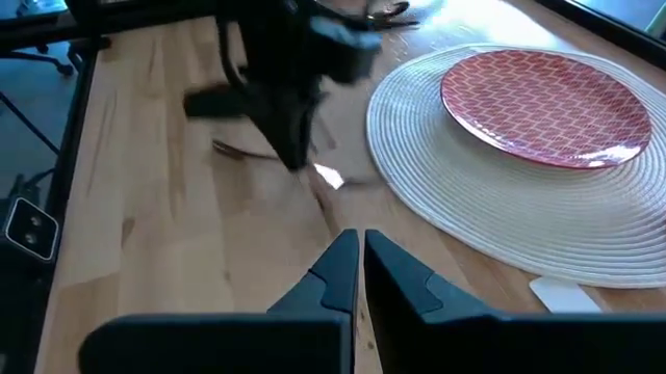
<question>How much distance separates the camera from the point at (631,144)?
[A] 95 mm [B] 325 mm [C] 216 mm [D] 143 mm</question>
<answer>[B]</answer>
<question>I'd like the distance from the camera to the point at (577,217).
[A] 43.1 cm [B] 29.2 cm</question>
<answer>[B]</answer>
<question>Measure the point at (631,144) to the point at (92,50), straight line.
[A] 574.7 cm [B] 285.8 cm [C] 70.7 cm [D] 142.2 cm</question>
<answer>[C]</answer>
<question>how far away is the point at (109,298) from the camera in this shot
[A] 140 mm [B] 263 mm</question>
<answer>[B]</answer>
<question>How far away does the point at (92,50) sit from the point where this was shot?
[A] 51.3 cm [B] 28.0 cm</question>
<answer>[A]</answer>
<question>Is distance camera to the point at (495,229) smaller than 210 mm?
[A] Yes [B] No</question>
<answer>[B]</answer>
